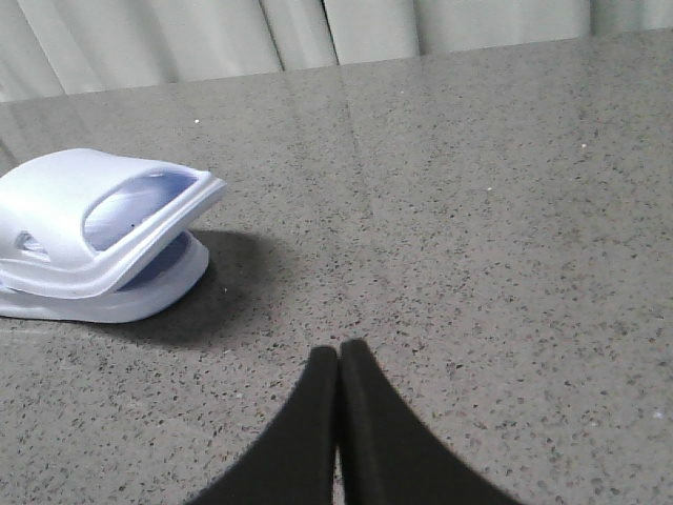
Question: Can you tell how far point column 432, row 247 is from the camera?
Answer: 30.9cm

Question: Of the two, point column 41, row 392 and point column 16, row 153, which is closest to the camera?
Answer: point column 41, row 392

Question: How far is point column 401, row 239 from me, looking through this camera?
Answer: 32.3cm

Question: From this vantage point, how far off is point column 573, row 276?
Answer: 26.6cm

